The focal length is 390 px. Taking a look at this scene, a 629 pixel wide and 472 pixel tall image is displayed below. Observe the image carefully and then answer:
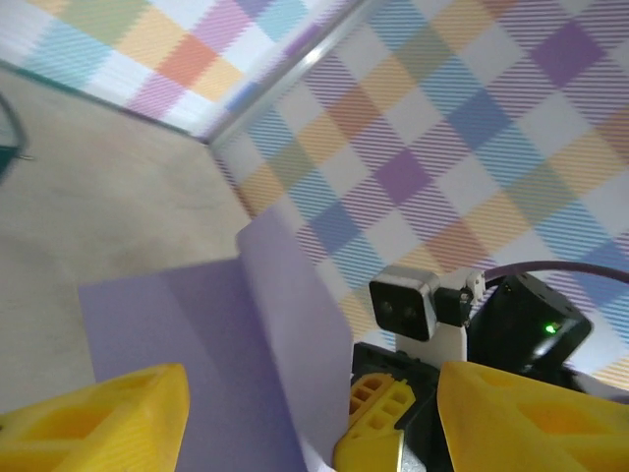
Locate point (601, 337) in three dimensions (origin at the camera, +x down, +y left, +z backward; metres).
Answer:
(0.175, -0.511, -0.666)

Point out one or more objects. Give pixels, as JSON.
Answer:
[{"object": "sheet", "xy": [188, 344]}]

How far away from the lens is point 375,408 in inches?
8.76

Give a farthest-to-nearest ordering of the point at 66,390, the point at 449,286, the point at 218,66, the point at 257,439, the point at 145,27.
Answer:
the point at 218,66 > the point at 145,27 > the point at 66,390 > the point at 449,286 > the point at 257,439

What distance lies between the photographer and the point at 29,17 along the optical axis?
1.544 ft

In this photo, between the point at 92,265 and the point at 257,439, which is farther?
the point at 92,265

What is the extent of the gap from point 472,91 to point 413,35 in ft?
0.550

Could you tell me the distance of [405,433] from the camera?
8.06 inches

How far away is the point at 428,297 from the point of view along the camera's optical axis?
23.7 centimetres

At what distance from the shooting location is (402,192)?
78.2 cm

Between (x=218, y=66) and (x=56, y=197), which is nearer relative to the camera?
(x=56, y=197)

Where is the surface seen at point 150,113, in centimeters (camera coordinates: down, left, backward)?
(-23.6, 30.2, -73.2)

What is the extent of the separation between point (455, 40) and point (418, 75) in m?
0.091

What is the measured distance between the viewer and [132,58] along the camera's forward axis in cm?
60.4

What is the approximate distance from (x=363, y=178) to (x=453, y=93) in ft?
0.779

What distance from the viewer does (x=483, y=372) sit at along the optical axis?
0.273 feet

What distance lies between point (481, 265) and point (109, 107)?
0.724 meters

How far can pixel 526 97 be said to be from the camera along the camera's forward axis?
70.0 cm
